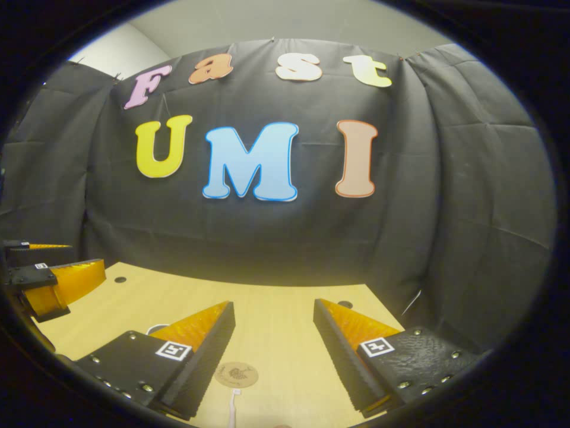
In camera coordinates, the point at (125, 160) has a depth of 63 cm.
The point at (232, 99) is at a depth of 62 cm.
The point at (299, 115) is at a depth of 62 cm.
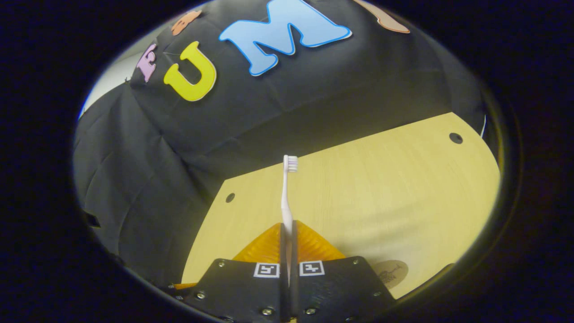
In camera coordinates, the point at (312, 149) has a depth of 55 cm.
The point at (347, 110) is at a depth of 39 cm.
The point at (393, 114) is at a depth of 35 cm.
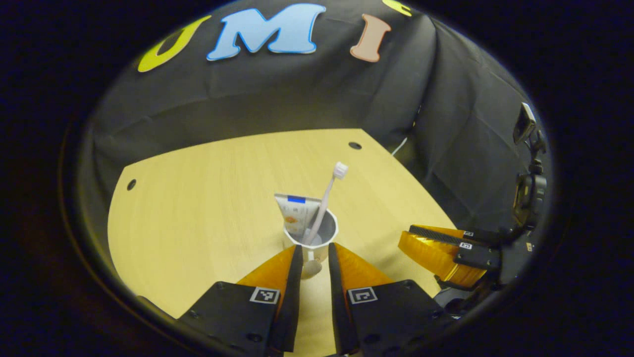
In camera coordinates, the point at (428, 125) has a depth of 63 cm.
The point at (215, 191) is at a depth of 41 cm.
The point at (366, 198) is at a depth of 50 cm.
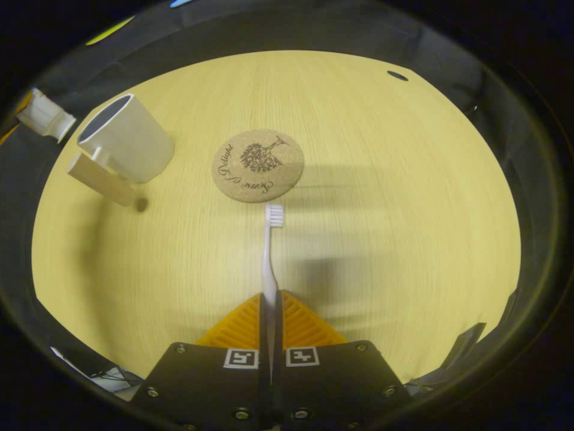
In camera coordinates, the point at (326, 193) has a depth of 17 cm.
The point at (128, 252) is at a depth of 15 cm.
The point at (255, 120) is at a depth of 21 cm.
